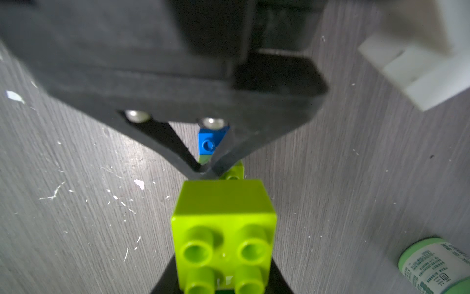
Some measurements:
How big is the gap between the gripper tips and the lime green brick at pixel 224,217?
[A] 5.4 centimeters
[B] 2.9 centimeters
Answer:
A
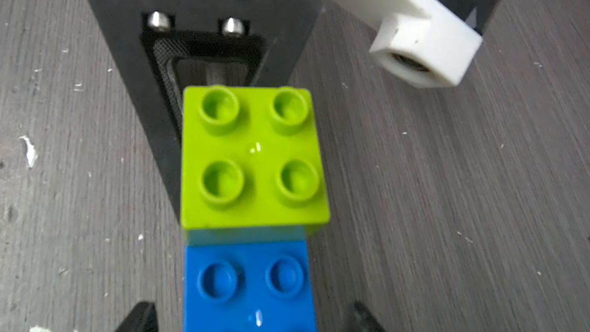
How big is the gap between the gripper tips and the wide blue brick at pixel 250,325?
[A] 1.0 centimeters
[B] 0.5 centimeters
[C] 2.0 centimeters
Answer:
C
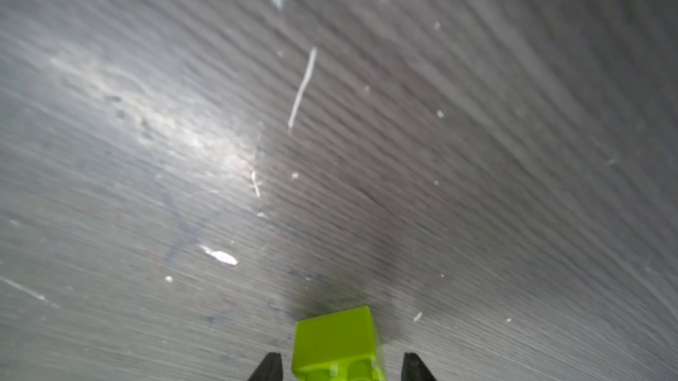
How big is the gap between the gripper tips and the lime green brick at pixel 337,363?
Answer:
0.6 centimeters
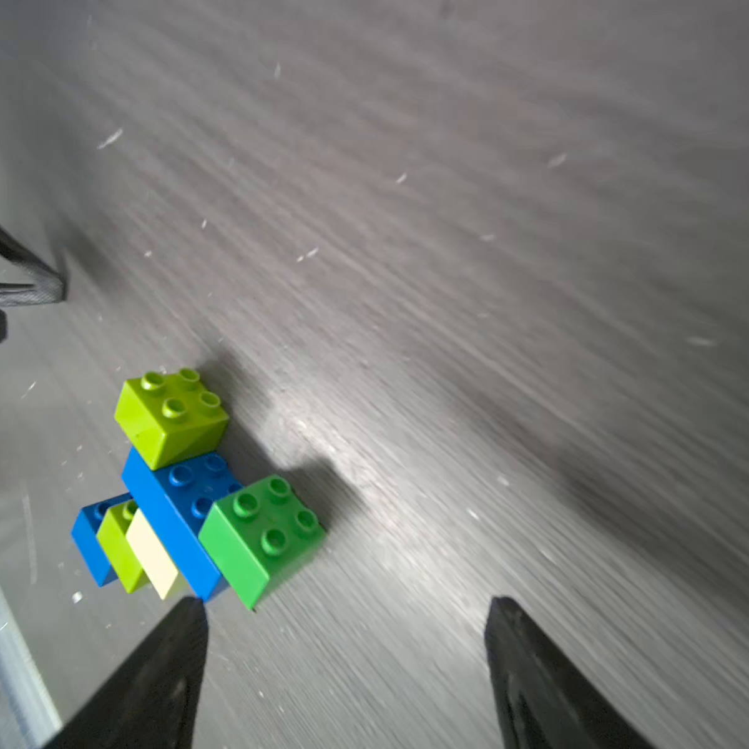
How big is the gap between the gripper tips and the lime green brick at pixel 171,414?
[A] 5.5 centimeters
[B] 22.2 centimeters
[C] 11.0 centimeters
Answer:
C
